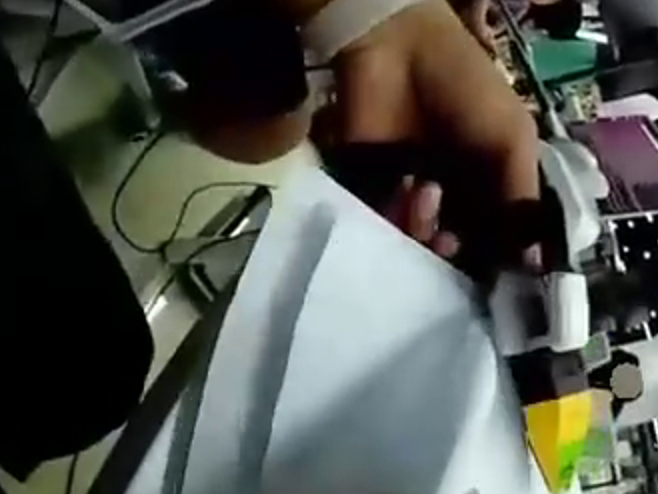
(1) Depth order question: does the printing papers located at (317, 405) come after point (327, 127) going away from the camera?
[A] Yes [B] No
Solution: B
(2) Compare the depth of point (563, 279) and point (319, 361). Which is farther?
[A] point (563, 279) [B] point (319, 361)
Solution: A
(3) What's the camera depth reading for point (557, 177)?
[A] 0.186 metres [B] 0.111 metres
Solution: A
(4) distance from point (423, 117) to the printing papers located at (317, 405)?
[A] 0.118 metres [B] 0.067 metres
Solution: A
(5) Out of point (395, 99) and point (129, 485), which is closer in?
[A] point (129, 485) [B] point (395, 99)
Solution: A
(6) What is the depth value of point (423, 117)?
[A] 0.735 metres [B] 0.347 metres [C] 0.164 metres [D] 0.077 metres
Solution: C
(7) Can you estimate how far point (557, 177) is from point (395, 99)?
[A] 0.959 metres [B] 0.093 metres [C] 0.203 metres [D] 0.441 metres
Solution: B
